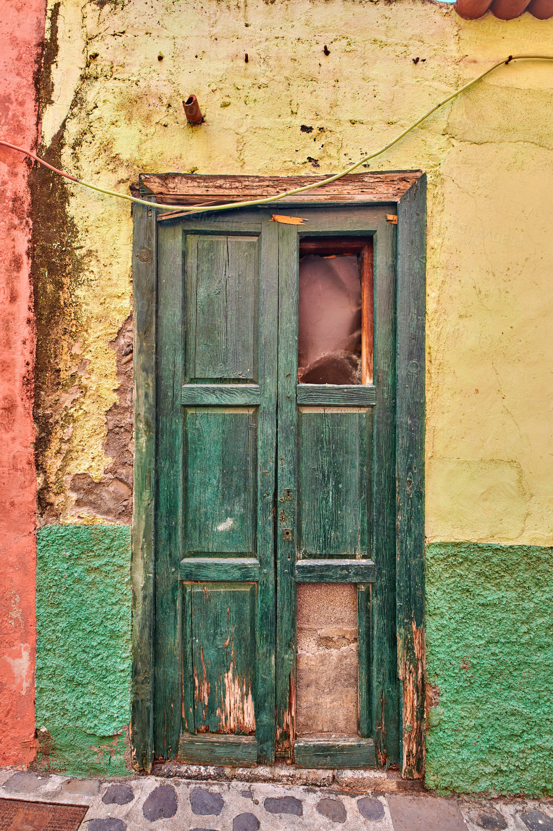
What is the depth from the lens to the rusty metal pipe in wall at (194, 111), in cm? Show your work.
Opposite edges: (189, 95), (199, 124)
Actual span across the line of sight ≈ 13.0 cm
Apparent span = √((199 - 189)² + (124 - 95)²) = 31 px
Focal length ≈ 440 px
Depth = focal length × actual span / apparent span = 440 × 13.0 / 31 = 184.5 cm
